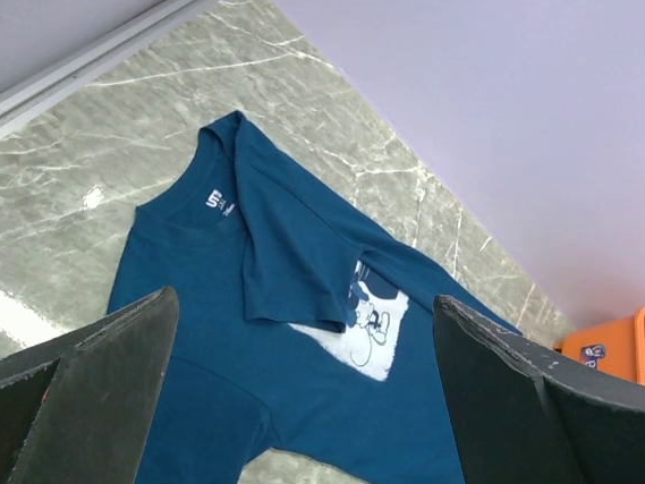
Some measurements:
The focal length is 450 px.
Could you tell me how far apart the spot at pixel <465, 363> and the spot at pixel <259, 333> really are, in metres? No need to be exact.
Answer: 0.39 m.
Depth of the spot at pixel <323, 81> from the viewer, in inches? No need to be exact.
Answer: 29 in.
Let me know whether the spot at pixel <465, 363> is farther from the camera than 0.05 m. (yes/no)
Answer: Yes.
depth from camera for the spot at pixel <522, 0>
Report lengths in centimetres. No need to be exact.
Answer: 60 cm.
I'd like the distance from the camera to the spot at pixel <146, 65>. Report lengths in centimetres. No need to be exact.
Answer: 53 cm.
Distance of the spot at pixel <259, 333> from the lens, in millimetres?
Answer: 488 mm.
